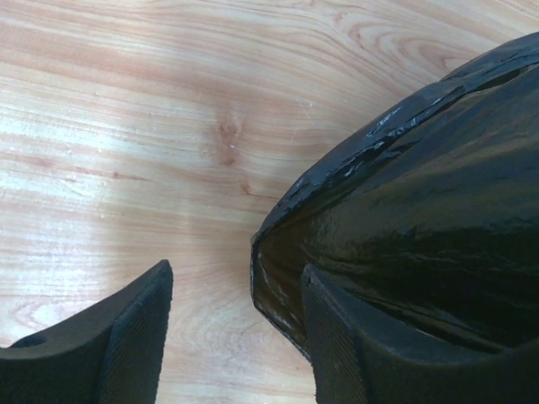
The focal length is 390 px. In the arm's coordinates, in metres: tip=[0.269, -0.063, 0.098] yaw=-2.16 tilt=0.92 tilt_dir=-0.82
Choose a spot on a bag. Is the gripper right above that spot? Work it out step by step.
Bag: pixel (450, 213)
Where the gripper would land: (194, 254)
Gap right in the picture: about 0.047 m
Gap up in the picture: about 0.022 m
Picture right, in the arm's axes = (cos(yaw), sin(yaw)) = (cos(-2.16), sin(-2.16)) = (-0.556, -0.831)
Picture up, in the arm's axes = (-sin(yaw), cos(yaw)) = (0.831, -0.556)
Move = gap right * picture right + gap up * picture up = 0.047 * (-0.556, -0.831) + 0.022 * (0.831, -0.556) = (-0.008, -0.051) m
Goal = tip + move = (0.269, -0.063) + (-0.008, -0.051) = (0.261, -0.114) m
Distance to move = sqrt((-0.008)^2 + (-0.051)^2) = 0.052 m
Lined up (within 0.02 m)? 0.052 >= 0.02, so no
